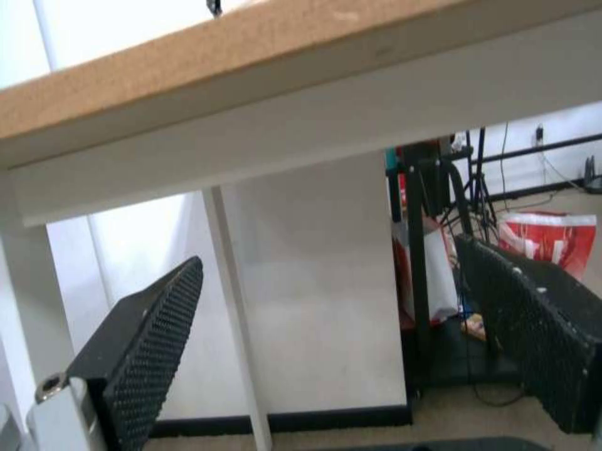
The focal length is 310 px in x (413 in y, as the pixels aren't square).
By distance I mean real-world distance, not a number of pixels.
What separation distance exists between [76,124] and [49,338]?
23.7 cm

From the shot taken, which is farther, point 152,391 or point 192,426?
point 192,426

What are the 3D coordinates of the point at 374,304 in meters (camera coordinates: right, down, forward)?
(0.207, 0.156, 0.858)

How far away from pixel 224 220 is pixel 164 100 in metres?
0.63

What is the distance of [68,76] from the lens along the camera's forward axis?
0.566 feet

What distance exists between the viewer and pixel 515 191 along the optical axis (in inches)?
104.86

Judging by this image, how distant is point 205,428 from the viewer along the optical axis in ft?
3.38

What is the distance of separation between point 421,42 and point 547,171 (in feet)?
10.40

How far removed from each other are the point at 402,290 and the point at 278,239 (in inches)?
21.05

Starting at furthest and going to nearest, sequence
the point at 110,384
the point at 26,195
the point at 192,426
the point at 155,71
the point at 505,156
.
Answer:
the point at 505,156 > the point at 192,426 > the point at 26,195 > the point at 155,71 > the point at 110,384

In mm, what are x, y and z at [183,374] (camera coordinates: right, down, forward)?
(-385, 357, 999)

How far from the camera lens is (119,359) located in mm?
70

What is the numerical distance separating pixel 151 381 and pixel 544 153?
10.759 ft

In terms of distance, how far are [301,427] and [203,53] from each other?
3.195ft

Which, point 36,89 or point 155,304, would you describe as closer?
point 155,304

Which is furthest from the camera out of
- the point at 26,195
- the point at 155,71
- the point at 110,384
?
the point at 26,195

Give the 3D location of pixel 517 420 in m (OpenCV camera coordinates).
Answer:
(0.605, 0.400, 0.847)

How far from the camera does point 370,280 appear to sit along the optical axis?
2.777 ft

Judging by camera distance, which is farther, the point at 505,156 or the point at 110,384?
the point at 505,156

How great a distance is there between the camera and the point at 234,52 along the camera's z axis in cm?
15.2

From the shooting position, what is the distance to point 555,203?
2376 mm

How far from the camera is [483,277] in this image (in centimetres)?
10.1

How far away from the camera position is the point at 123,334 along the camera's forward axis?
77 mm
